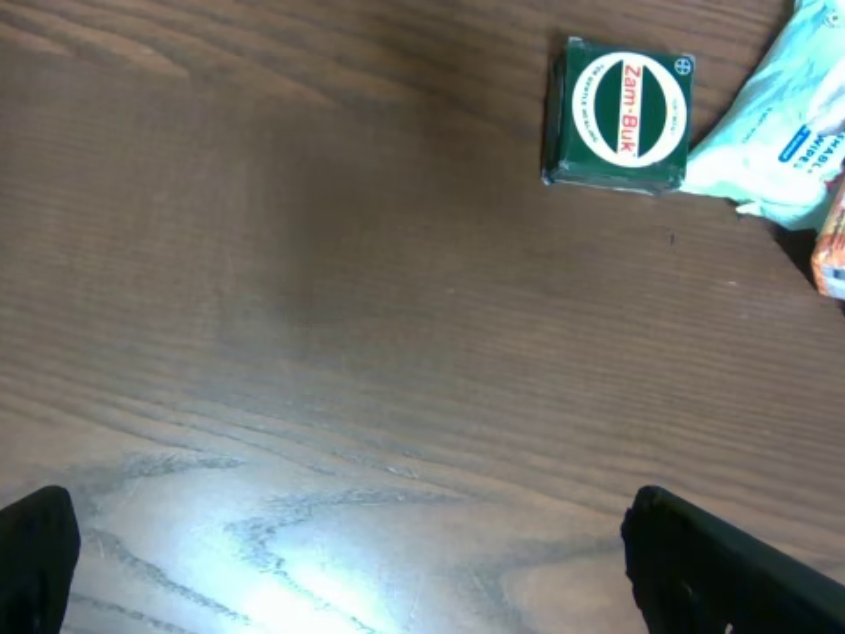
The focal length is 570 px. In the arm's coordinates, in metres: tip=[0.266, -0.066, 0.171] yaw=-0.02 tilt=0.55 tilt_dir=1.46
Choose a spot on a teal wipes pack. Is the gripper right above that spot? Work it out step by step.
Teal wipes pack: pixel (824, 85)
Spot straight below the gripper: (321, 421)
Offset right in the picture ≈ 0.230 m
Offset up in the picture ≈ 0.158 m
Picture right, in the arm's axes = (cos(yaw), sin(yaw)) = (cos(-0.02), sin(-0.02)) = (1.000, -0.020)
Picture up, in the arm's axes = (-sin(yaw), cos(yaw)) = (0.020, 1.000)
Move = offset right × picture right + offset up × picture up = 0.230 × (1.000, -0.020) + 0.158 × (0.020, 1.000) = (0.233, 0.153) m
New position = tip + move = (0.266, -0.066) + (0.233, 0.153) = (0.499, 0.087) m
Distance to move = √(0.233² + 0.153²) = 0.279 m
Lined up (within 0.02 m)? 0.279 ≥ 0.02, so no
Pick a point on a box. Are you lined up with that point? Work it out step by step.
Box: pixel (620, 88)
Spot straight below the gripper: (321, 421)
Offset right in the picture ≈ 0.136 m
Offset up in the picture ≈ 0.155 m
Picture right, in the arm's axes = (cos(yaw), sin(yaw)) = (cos(-0.02), sin(-0.02)) = (1.000, -0.020)
Picture up, in the arm's axes = (-sin(yaw), cos(yaw)) = (0.020, 1.000)
Move = offset right × picture right + offset up × picture up = 0.136 × (1.000, -0.020) + 0.155 × (0.020, 1.000) = (0.139, 0.152) m
New position = tip + move = (0.266, -0.066) + (0.139, 0.152) = (0.405, 0.086) m
Distance to move = √(0.139² + 0.152²) = 0.206 m
Lined up (within 0.02 m)? 0.206 ≥ 0.02, so no
